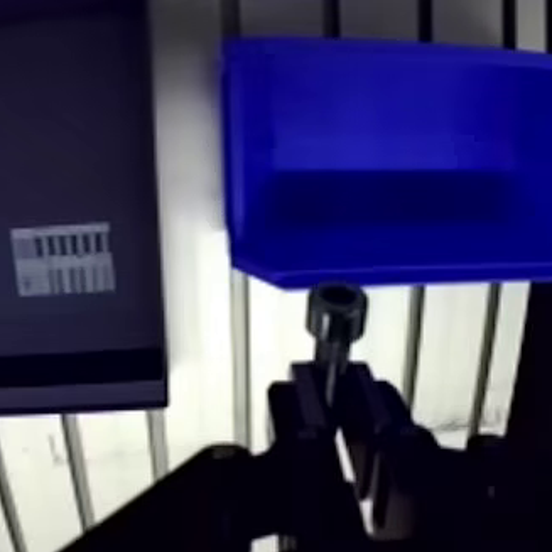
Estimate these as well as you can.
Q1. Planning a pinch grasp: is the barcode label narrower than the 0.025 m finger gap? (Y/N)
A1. N

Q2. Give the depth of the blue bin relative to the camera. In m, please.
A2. 0.289 m

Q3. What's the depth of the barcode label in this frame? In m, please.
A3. 0.321 m

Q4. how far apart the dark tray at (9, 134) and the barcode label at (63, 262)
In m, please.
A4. 0.071 m

